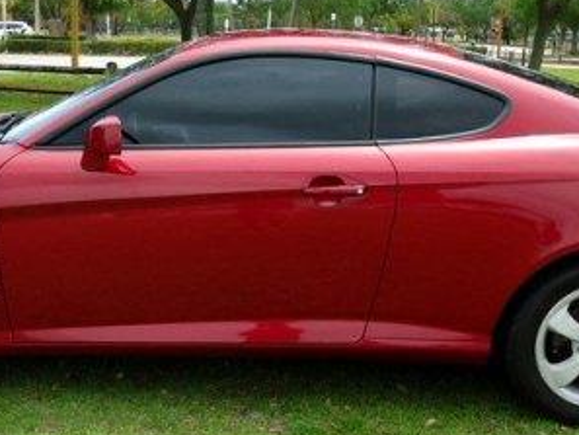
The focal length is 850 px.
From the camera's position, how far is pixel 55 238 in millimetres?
3264

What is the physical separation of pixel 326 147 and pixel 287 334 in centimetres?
75

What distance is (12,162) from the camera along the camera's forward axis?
329 cm

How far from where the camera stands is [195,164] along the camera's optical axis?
3272 millimetres

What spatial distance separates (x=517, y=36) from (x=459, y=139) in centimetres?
7763

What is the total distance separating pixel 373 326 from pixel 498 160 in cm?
80

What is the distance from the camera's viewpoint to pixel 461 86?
3451 mm

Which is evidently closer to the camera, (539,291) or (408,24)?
(539,291)

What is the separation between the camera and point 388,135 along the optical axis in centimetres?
337

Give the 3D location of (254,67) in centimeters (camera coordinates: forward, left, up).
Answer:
(345, 14, 60)

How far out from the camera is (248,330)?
11.0 feet

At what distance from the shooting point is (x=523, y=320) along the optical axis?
338 centimetres

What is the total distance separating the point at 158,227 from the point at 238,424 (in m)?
0.84

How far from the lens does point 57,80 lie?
20601 mm

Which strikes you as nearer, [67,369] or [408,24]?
[67,369]

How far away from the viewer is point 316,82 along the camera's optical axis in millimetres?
3421

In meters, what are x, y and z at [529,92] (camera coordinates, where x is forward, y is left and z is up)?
(3.49, -0.95, 0.50)

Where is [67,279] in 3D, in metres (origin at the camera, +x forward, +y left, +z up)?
(3.30, 0.87, -0.24)

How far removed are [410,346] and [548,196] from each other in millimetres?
781

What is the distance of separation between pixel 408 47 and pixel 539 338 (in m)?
1.29

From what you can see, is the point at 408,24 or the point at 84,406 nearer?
the point at 84,406
